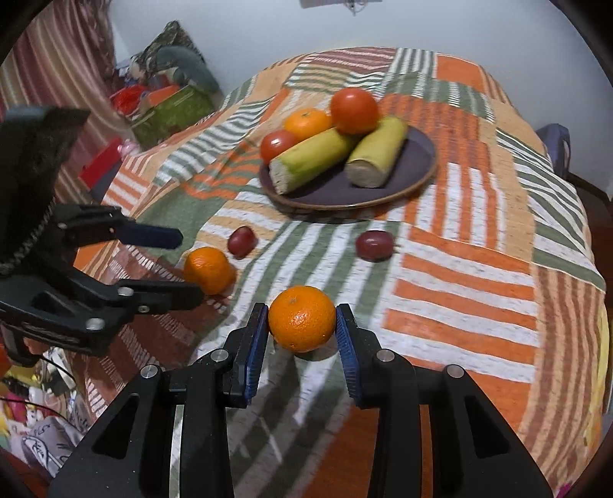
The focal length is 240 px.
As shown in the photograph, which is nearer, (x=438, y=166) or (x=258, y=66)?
(x=438, y=166)

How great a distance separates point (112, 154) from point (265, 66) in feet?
3.298

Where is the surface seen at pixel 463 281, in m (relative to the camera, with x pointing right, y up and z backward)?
(0.113, -0.019, -0.135)

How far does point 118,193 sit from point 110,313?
0.382 meters

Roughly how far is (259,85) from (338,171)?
423 mm

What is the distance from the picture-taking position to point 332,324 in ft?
0.353

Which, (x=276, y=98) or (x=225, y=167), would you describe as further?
(x=276, y=98)

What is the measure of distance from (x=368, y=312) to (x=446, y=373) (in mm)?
74

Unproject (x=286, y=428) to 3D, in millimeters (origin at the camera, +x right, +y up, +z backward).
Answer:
(-8, -95, -103)

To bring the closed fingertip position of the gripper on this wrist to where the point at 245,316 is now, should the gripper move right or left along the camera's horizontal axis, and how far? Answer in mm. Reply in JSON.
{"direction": "left", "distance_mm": 39}

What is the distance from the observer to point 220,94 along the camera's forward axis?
1330 mm

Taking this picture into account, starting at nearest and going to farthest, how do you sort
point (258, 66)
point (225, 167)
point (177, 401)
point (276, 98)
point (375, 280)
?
point (177, 401) → point (375, 280) → point (225, 167) → point (276, 98) → point (258, 66)

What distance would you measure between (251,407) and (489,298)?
0.550 feet

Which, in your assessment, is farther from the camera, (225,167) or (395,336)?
(225,167)

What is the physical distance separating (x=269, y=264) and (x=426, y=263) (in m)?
0.116

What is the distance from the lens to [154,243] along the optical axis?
16.6cm

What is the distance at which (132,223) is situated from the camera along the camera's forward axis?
0.151 meters

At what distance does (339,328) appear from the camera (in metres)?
0.105

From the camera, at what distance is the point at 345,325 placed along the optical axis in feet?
0.326

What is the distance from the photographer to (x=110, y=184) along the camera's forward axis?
0.749 meters

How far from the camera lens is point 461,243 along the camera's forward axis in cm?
15.0

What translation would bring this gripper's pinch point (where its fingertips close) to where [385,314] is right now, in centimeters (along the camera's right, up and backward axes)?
(5.0, 0.0, -0.3)

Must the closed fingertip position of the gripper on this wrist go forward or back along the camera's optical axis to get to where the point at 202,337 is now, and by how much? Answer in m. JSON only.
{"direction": "forward", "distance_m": 0.020}

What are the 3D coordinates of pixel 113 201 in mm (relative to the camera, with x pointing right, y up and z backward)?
(-344, 98, -331)

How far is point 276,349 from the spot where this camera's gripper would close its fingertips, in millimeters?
28

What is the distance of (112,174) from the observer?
30.01 inches

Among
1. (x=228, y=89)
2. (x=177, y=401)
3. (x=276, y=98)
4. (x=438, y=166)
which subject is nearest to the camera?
(x=177, y=401)
